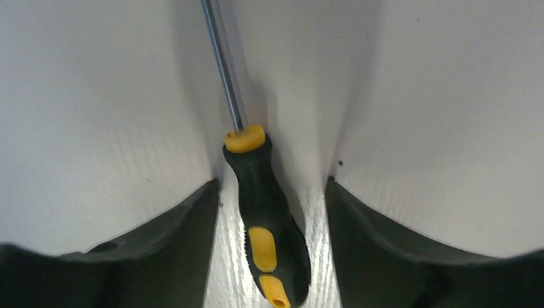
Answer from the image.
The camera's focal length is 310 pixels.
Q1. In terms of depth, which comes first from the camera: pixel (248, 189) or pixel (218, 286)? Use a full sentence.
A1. Between pixel (248, 189) and pixel (218, 286), the one more in the foreground is pixel (248, 189).

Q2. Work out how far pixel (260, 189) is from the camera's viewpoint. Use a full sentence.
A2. The estimated depth of pixel (260, 189) from the camera is 13.1 centimeters.

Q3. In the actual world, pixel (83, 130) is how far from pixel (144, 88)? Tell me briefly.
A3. The Euclidean distance from pixel (83, 130) to pixel (144, 88) measures 3.9 centimeters.

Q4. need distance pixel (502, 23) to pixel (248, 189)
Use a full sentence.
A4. The actual distance between pixel (502, 23) and pixel (248, 189) is close to 11.7 centimeters.

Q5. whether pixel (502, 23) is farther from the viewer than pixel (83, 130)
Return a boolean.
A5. False

